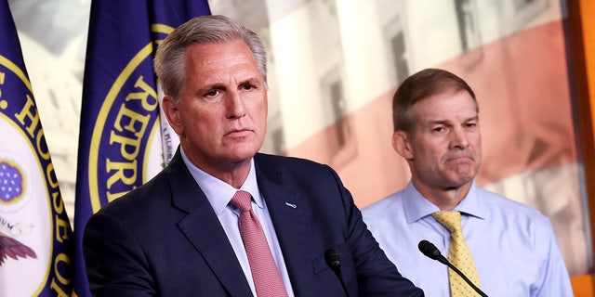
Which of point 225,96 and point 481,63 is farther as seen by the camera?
point 481,63

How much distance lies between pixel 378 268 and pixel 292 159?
42 cm

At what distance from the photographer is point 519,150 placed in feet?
28.6

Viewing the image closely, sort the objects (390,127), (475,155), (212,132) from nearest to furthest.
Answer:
(212,132) → (475,155) → (390,127)

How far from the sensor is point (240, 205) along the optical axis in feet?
12.7

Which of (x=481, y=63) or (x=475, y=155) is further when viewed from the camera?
(x=481, y=63)

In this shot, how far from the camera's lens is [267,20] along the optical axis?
809 cm

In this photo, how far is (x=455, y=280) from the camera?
5.95m

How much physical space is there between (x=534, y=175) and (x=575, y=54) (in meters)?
0.64

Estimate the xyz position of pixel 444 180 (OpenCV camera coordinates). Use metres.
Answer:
(0.52, 0.11, 6.20)

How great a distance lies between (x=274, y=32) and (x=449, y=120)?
2.01 metres

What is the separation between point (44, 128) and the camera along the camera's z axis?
24.5 ft

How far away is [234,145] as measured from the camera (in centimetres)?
373

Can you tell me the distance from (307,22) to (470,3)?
37.6 inches

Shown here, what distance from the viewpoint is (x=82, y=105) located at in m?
6.73

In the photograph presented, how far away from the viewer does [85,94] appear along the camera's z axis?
6703 mm

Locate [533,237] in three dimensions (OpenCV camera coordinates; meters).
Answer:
(0.85, 0.32, 6.29)

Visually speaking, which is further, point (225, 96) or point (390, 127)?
point (390, 127)

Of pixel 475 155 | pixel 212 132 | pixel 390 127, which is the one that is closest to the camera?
pixel 212 132

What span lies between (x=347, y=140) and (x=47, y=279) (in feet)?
7.48

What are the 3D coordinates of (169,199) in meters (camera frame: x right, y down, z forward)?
(-0.28, 0.11, 3.78)

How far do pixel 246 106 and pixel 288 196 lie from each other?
0.34 meters

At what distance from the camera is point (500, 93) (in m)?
8.71
